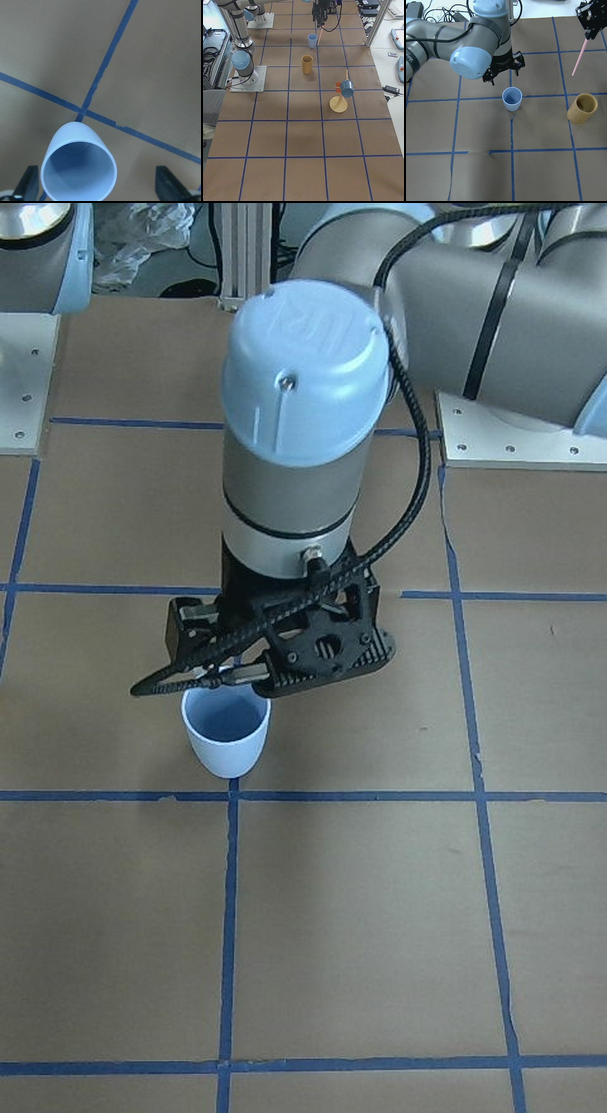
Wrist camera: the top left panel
(1) How far should I advance the hand so its fingertips are level with the cup near <79, 168>? Roughly is fine.
Solution: 12 centimeters
